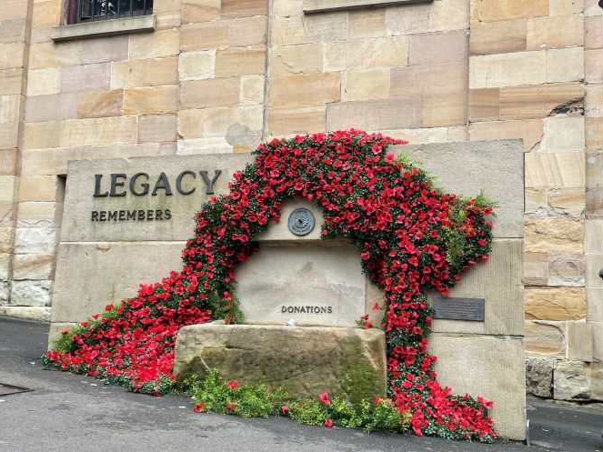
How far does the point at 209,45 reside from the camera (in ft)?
32.7

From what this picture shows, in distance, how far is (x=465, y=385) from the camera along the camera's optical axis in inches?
226

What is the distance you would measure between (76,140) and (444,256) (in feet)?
23.8

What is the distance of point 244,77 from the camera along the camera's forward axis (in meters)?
9.72

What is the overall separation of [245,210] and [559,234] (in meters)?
4.11

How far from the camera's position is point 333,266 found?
6461 millimetres

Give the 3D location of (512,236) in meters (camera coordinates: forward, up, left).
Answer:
(5.90, -0.09, -1.95)

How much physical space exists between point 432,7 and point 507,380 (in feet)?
18.9

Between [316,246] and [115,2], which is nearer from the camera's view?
[316,246]

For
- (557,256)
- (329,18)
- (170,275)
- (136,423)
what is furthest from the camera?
(329,18)

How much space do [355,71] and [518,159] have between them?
3.94 m

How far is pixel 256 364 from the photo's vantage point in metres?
5.40

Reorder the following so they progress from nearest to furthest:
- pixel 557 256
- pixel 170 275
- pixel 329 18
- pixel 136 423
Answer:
pixel 136 423 < pixel 170 275 < pixel 557 256 < pixel 329 18

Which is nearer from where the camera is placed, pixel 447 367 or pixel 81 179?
pixel 447 367

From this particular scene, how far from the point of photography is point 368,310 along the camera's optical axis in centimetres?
627

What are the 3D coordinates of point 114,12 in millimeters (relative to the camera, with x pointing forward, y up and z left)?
(11224, 3758, 3294)

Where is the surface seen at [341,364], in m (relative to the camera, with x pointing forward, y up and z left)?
(5.23, -1.13, -0.33)

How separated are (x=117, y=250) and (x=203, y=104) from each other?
363 cm

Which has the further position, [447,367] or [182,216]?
[182,216]

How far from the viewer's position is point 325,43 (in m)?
9.54

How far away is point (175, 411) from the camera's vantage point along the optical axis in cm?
506

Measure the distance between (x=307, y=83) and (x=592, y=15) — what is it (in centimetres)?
393

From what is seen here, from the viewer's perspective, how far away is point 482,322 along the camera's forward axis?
5.77m
